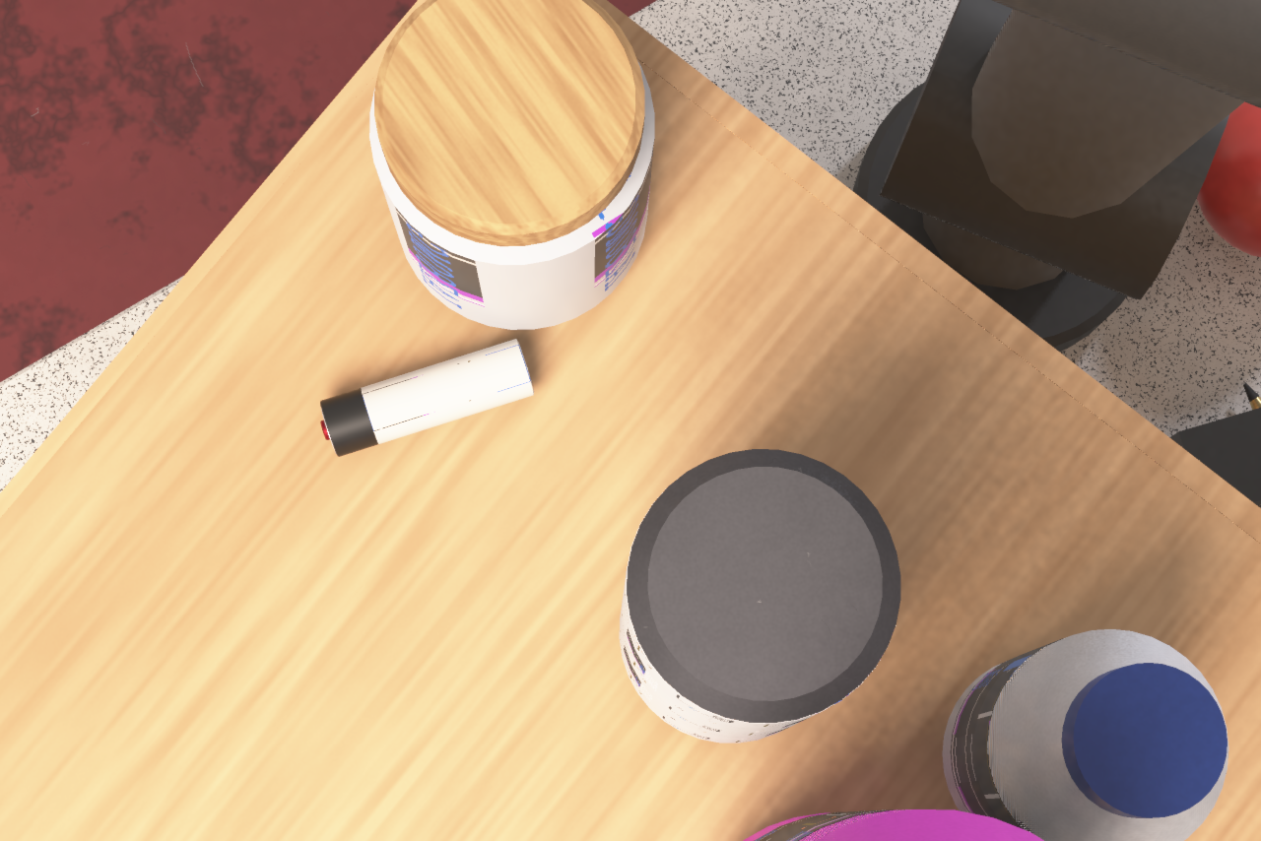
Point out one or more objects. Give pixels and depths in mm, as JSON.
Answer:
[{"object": "bottle", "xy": [1090, 742], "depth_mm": 510}, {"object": "jar", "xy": [514, 155], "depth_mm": 548}]

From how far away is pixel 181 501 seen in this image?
638mm

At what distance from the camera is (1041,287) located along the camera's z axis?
1078mm

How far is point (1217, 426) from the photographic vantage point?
106.9cm

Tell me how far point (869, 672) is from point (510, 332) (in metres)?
0.175

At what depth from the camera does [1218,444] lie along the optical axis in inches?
42.05

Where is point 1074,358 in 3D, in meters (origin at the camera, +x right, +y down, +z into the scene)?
(0.187, -0.026, 1.109)

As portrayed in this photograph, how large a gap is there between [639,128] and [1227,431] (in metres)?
0.575

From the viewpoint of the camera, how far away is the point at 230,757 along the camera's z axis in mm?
629

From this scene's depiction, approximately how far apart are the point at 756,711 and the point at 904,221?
0.603 metres

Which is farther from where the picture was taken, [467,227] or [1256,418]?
[1256,418]

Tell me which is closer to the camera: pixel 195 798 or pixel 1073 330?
pixel 195 798

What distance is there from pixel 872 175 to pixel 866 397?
452mm

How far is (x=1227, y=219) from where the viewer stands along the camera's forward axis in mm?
1074

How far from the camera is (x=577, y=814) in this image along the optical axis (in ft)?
2.061

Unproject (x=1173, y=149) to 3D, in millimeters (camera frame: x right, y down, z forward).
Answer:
(163, -81, 789)

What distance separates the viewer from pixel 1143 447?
0.643m

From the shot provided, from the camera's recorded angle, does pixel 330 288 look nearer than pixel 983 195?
Yes
